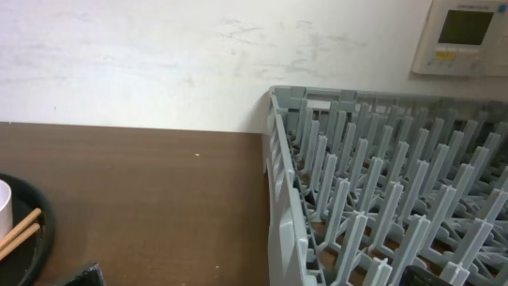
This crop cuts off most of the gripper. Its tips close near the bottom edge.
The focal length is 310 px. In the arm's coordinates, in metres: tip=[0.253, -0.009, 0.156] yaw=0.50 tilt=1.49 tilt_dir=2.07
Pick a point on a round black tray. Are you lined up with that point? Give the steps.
Round black tray: pixel (7, 280)
Where the gripper would land if it went straight down: below the image
Offset right in the image ≈ -0.216 m
Offset up in the image ≈ 0.127 m
Image right, in the arm's axes = (cos(yaw), sin(yaw)) = (cos(0.50), sin(0.50)) = (0.878, 0.479)
Image up, in the arm's axes = (-sin(yaw), cos(yaw)) = (-0.479, 0.878)
Move = offset right × image right + offset up × image up = -0.216 × (0.878, 0.479) + 0.127 × (-0.479, 0.878) = (-0.250, 0.008) m
New position = tip + move = (0.253, -0.009) + (-0.250, 0.008) = (0.003, -0.001) m
Distance to move = √((-0.250)² + 0.008²) = 0.250 m
Lined up (within 0.02 m)? 0.250 ≥ 0.02, so no
